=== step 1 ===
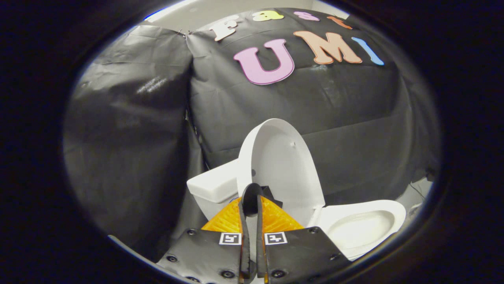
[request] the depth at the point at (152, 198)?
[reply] approximately 300 mm
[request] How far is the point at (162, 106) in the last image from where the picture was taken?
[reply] approximately 431 mm
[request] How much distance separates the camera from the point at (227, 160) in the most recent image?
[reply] approximately 674 mm
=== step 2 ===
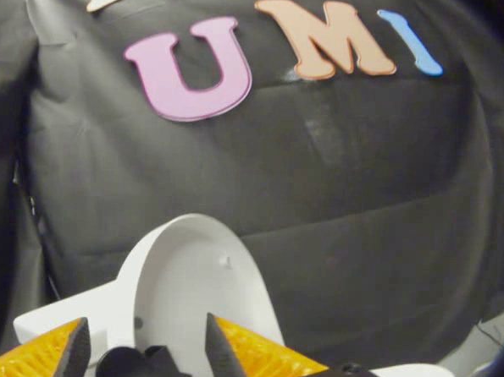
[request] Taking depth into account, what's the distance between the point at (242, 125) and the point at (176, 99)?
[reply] approximately 170 mm
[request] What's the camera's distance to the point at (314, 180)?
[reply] approximately 608 mm
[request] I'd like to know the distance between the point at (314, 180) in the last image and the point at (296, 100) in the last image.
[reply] approximately 206 mm
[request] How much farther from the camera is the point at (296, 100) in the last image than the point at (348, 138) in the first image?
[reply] 127 mm
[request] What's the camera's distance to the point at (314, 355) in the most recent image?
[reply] approximately 582 mm
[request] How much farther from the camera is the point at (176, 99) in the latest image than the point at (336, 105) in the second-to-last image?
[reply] 135 mm
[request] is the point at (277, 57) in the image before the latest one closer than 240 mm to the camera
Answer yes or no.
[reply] no
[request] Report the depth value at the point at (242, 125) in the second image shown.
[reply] approximately 607 mm
